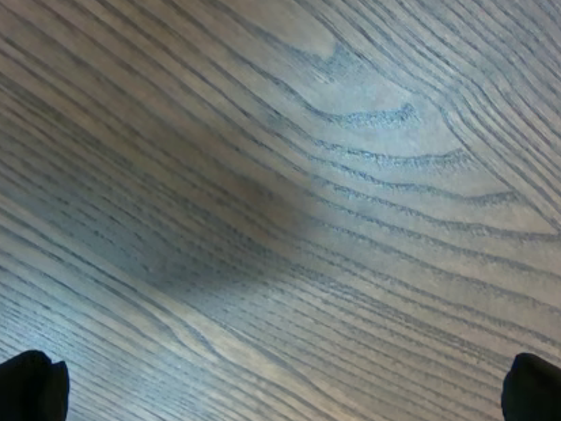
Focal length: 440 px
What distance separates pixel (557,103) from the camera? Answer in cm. 18.4 cm.
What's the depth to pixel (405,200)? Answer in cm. 18.8 cm.
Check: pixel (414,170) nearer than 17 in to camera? Yep.
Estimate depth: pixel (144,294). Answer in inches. 7.3 in.
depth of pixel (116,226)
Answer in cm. 17.6 cm.
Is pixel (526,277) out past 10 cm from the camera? Yep.
